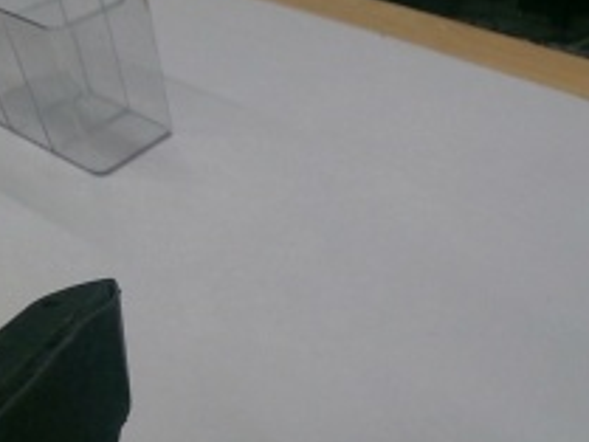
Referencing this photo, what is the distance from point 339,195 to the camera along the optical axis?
13.18 inches

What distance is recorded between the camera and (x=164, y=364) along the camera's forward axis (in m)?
0.254

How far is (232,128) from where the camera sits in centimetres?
38.8

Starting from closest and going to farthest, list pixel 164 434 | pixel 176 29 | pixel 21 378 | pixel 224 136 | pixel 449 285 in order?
pixel 21 378 → pixel 164 434 → pixel 449 285 → pixel 224 136 → pixel 176 29

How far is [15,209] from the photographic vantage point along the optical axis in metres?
0.334

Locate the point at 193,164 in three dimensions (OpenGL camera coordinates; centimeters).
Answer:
(-5.8, 3.2, -36.0)

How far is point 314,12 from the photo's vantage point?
0.556 meters

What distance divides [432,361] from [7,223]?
8.90 inches

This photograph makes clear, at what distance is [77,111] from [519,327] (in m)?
0.244

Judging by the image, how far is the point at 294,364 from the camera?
0.252 meters

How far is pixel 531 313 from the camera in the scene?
266 millimetres

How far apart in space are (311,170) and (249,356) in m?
0.133

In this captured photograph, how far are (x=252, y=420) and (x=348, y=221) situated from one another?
0.125 meters

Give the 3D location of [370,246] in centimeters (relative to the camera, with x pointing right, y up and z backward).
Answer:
(3.8, -1.3, -30.4)

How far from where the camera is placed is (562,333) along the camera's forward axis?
10.13 inches

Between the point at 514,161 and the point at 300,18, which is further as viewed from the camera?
the point at 300,18

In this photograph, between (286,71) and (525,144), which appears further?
(286,71)
